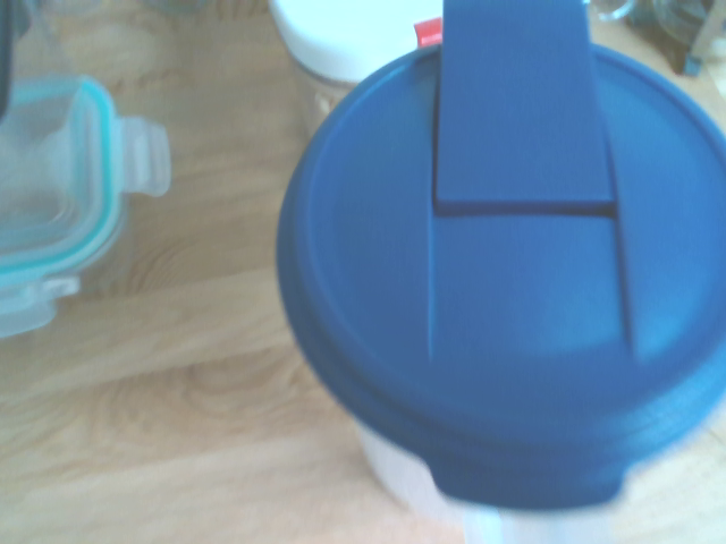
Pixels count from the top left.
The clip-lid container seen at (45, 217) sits 34.7cm from the camera.
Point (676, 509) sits 32.0cm from the camera.
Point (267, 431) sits 35.4cm from the camera.
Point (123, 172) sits 36.5cm from the camera.
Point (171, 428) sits 35.7cm from the camera.
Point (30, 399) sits 36.9cm from the camera.
